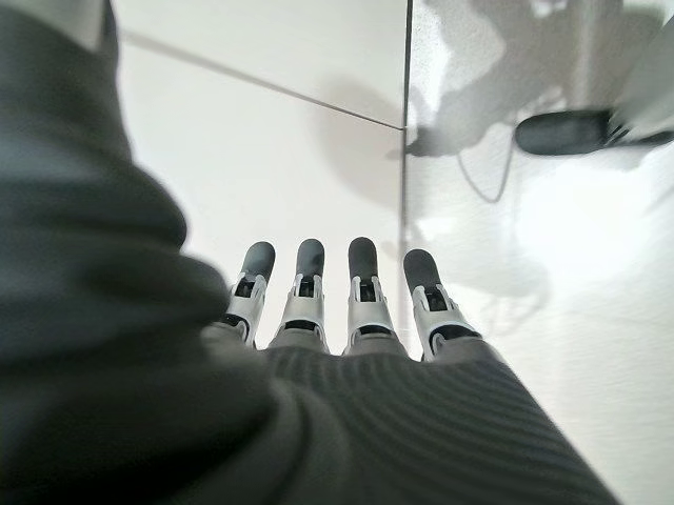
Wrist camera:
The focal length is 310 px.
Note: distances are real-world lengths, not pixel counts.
The distance from point column 308, row 152 to point column 576, row 180 is 40.0 centimetres.
Point column 494, row 82 sits 45.9 centimetres from the camera.
Seen from the camera, point column 269, row 160 lies at a depth of 24.8 centimetres.
The distance from the camera to point column 308, row 152 is 28.8 centimetres.
Point column 494, row 82 and point column 269, row 160 sit about 41.3 centimetres from each other.
